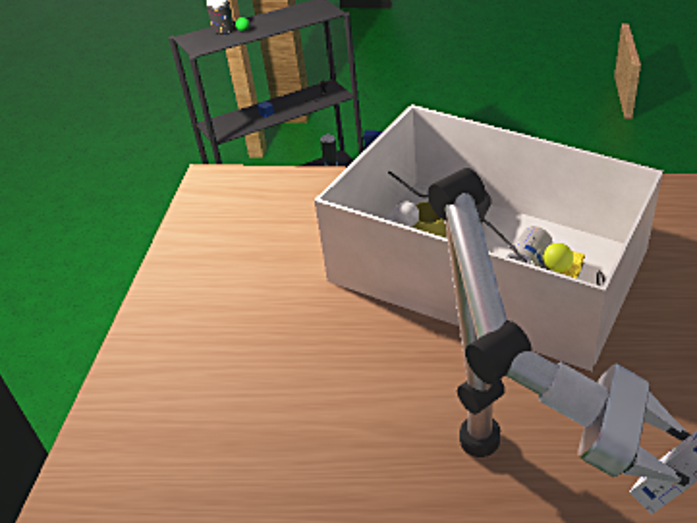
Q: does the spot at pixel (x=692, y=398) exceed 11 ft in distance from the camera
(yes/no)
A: No
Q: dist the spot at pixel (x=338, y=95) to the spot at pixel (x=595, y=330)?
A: ~5.5 ft
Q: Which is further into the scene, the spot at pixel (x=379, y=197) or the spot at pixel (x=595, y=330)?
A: The spot at pixel (x=379, y=197)
